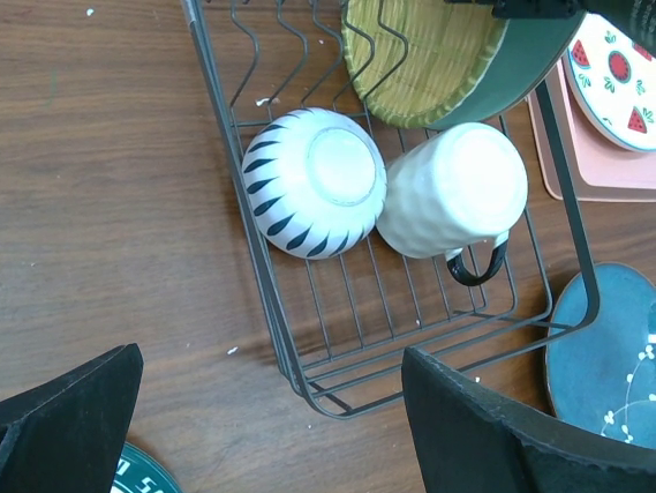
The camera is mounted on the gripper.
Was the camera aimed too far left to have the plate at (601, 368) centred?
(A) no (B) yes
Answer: B
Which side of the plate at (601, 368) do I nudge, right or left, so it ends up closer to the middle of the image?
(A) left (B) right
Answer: B
